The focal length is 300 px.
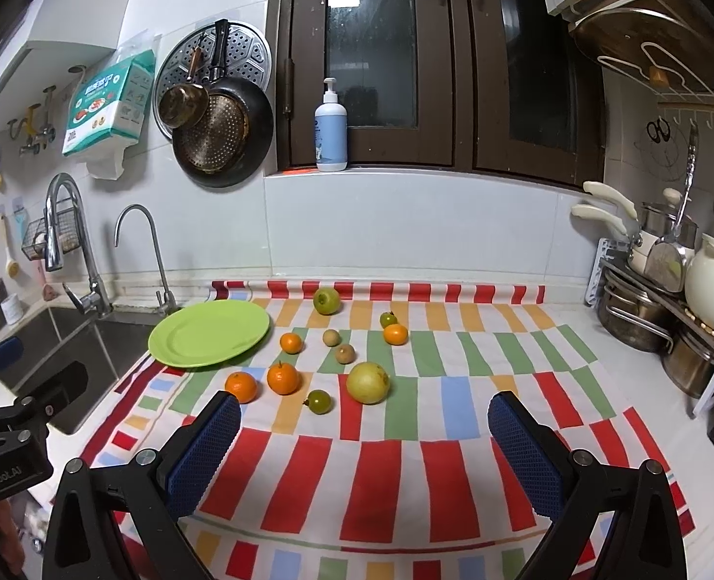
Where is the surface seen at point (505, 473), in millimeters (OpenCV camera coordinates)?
(146, 180, 229)

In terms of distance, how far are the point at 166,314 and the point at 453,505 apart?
60.4 cm

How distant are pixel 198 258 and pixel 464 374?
0.585m

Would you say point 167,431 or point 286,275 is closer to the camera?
point 167,431

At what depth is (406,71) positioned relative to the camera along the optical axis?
49.2 cm

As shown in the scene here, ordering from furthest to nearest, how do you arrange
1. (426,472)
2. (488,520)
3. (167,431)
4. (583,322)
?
(583,322) → (167,431) → (426,472) → (488,520)

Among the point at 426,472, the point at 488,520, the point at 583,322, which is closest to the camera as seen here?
the point at 488,520

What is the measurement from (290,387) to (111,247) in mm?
693

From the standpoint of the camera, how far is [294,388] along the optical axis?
1.148 ft

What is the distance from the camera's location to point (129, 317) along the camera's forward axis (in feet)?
1.877

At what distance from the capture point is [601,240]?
48.0 cm

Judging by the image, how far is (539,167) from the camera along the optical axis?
530mm

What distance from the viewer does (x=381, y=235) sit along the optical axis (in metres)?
0.563

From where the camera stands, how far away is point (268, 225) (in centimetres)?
56.9

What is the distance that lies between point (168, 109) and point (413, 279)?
57.3 centimetres

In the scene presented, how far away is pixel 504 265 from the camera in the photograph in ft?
1.848

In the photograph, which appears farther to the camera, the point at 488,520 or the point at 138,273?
the point at 138,273

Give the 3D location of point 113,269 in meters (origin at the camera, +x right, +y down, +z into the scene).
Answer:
(-0.687, -0.068, 0.640)

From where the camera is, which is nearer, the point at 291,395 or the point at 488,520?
the point at 488,520

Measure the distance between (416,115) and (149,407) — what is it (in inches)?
26.73

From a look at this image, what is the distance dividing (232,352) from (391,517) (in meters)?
0.310

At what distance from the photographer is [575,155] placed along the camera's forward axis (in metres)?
0.503

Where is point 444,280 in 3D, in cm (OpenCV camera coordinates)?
(17.3, -1.9, 57.8)
